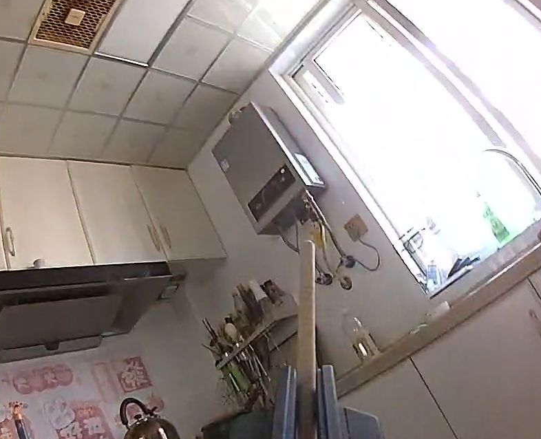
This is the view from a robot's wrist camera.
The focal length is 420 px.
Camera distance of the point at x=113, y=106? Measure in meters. 1.886 m.
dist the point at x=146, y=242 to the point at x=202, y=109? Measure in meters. 0.774 m.
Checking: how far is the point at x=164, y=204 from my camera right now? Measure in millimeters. 2198 mm.
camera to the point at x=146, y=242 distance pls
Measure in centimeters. 193.6 cm.
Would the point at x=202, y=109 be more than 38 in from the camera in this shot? Yes.
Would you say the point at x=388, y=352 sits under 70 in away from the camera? Yes.
